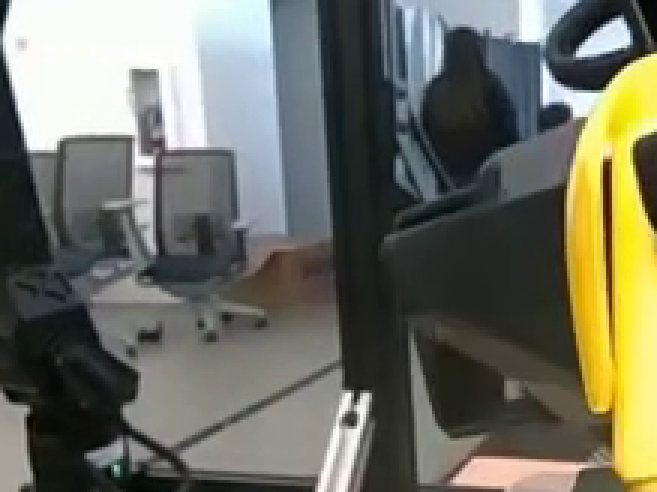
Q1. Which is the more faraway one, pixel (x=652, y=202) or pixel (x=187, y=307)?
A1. pixel (x=187, y=307)

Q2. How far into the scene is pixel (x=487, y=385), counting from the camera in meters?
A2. about 0.203 m

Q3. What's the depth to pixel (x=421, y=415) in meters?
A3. about 0.840 m

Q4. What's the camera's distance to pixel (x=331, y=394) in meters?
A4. about 4.061 m

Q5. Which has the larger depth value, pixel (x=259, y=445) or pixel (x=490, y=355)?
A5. pixel (x=259, y=445)

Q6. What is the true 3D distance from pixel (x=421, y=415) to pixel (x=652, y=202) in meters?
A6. about 0.745 m

